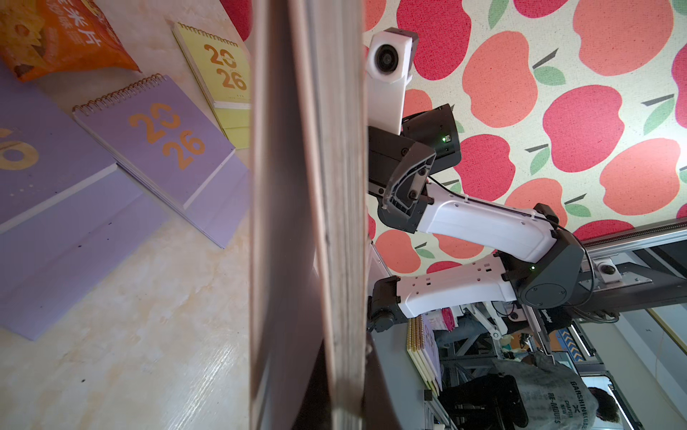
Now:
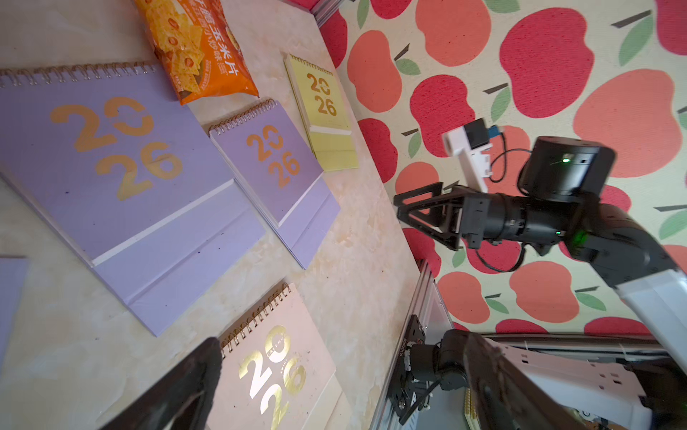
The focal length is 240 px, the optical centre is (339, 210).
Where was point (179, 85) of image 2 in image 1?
[13, 58]
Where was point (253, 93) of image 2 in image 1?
[131, 67]
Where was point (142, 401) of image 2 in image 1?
on the gripper
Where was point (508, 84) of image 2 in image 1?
hidden
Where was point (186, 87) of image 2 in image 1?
[24, 60]
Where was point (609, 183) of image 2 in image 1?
[492, 132]
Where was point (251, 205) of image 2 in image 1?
[147, 190]
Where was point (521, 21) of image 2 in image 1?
out of view
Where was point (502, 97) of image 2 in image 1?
hidden
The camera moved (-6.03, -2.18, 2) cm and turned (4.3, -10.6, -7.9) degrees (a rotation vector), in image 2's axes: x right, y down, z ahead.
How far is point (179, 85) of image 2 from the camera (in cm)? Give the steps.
Match in image 1: (13, 58)
Lens distortion: small, but non-square pixels can throw off triangulation
Depth ≈ 25.9 cm
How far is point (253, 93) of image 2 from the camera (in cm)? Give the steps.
Match in image 1: (131, 67)
Lens distortion: small, but non-square pixels can throw off triangulation
Depth ≈ 35.5 cm
